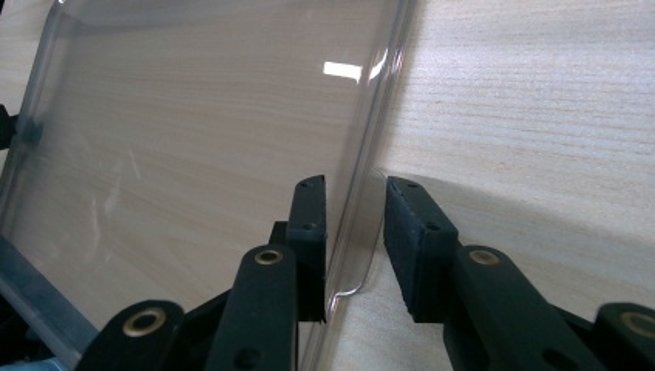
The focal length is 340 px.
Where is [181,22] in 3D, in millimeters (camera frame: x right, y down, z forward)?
(-87, -97, 199)

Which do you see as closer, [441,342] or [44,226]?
[441,342]

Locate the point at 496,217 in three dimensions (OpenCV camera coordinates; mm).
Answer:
(49, 9, 96)

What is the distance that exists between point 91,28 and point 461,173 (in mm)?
306

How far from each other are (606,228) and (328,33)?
116 mm

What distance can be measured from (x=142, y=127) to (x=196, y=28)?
6.6 centimetres

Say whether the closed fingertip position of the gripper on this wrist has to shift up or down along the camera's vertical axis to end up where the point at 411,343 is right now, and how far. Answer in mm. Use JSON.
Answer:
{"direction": "down", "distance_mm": 42}

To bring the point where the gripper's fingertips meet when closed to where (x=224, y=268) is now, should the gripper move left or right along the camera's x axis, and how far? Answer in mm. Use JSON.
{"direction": "left", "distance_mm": 51}

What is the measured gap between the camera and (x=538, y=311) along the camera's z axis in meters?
0.046

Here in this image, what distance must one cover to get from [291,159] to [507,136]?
0.077 meters

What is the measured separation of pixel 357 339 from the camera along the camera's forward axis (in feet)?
0.363

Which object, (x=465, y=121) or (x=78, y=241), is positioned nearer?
(x=465, y=121)

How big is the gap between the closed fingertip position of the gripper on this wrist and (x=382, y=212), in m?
0.011

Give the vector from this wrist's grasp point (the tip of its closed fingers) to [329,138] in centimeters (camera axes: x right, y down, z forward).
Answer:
(-0.8, -2.4, 1.6)

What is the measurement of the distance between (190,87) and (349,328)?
0.483 ft

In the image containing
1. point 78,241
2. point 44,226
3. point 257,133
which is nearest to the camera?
point 257,133

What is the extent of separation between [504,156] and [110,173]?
0.716 feet

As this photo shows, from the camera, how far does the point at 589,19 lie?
0.092m

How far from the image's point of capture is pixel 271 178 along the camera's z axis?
0.139 metres

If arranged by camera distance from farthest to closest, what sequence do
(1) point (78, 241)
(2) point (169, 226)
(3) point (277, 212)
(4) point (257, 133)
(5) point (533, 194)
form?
1. (1) point (78, 241)
2. (2) point (169, 226)
3. (4) point (257, 133)
4. (3) point (277, 212)
5. (5) point (533, 194)

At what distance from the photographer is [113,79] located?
0.231 meters

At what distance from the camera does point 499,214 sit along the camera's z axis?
0.313 feet

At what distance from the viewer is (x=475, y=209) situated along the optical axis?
99mm

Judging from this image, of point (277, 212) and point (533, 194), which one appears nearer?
point (533, 194)

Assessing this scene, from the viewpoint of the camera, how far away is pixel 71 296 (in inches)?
8.15

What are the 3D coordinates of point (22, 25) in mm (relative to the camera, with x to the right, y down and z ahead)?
(-334, -175, 367)

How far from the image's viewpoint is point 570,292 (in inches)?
3.31
